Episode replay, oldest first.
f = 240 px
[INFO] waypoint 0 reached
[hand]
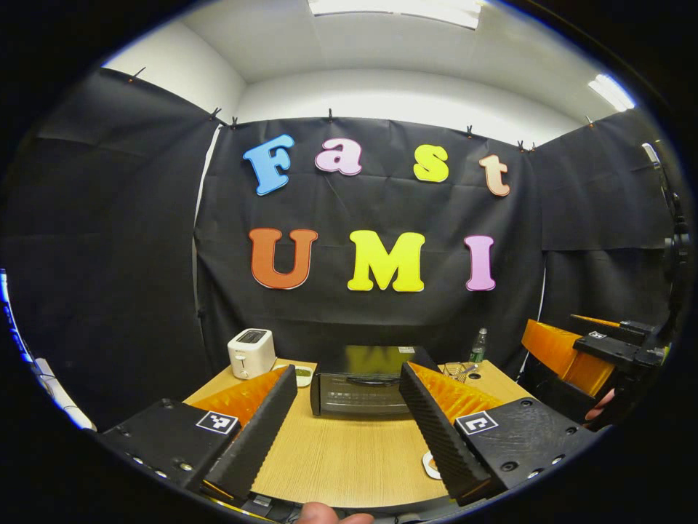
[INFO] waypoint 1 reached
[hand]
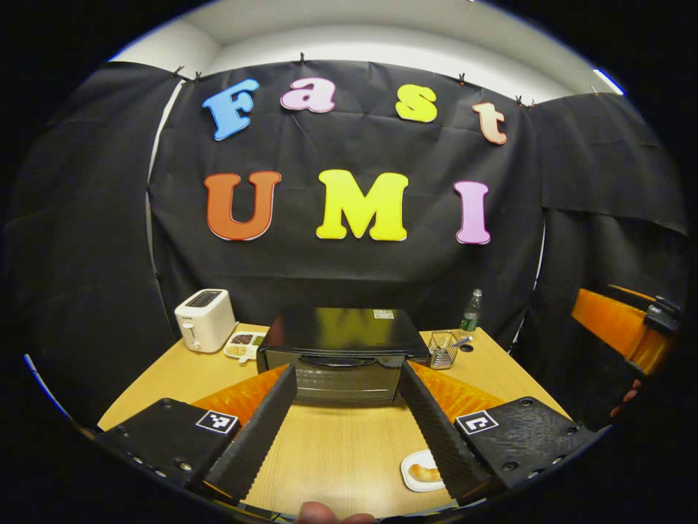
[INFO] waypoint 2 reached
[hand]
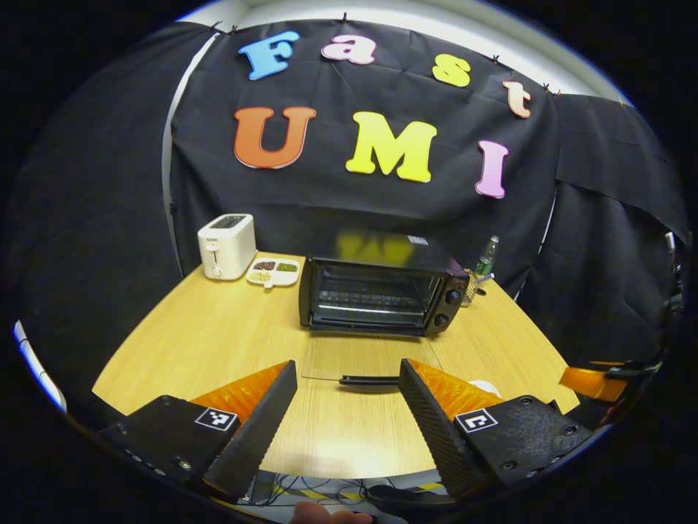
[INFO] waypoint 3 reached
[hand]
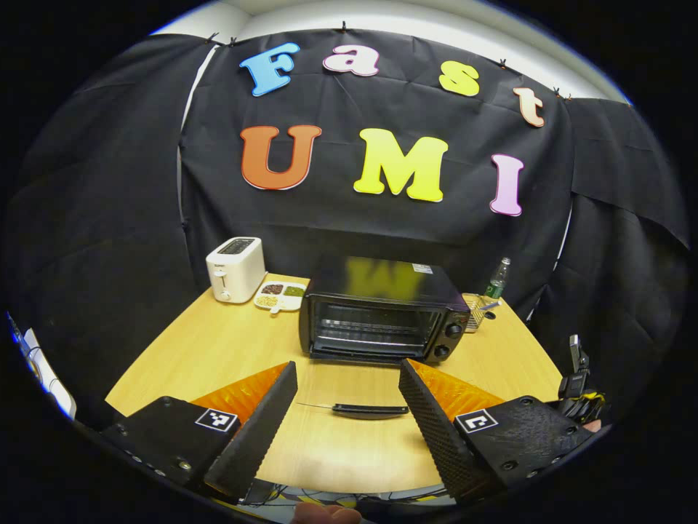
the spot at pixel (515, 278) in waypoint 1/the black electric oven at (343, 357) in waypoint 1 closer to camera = black electric oven at (343, 357) in waypoint 1
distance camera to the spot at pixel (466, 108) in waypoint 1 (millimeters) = 700
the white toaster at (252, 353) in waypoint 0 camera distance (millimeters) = 619
